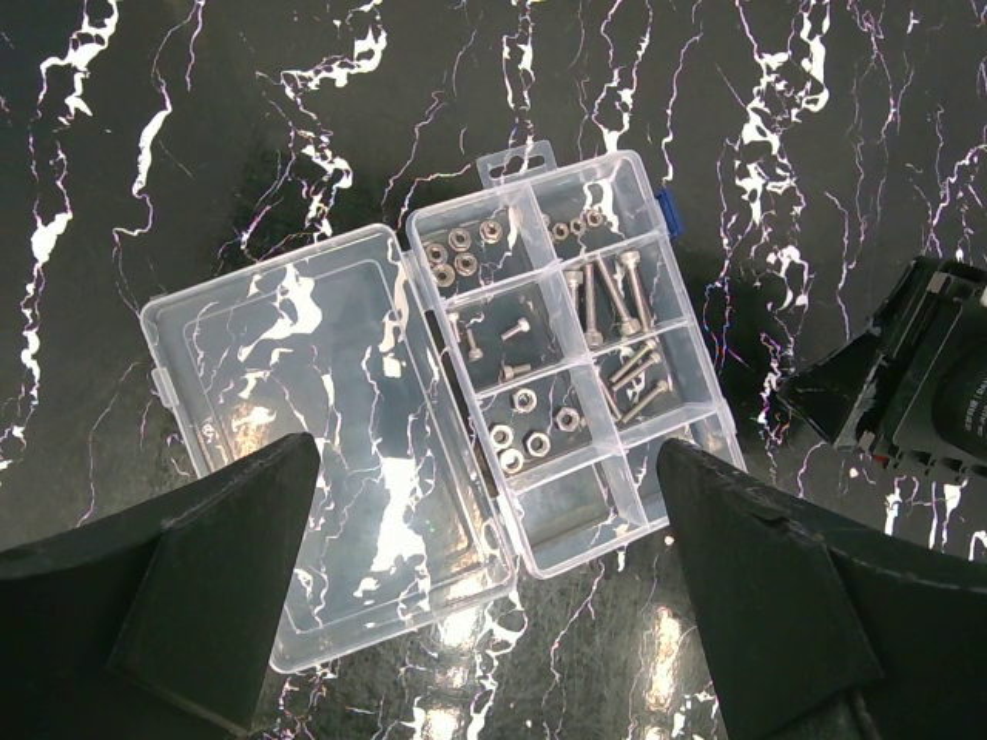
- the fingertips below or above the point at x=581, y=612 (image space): above
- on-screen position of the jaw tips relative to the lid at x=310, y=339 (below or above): below
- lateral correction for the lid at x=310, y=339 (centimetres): left by 9.9
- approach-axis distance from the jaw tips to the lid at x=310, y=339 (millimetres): 142
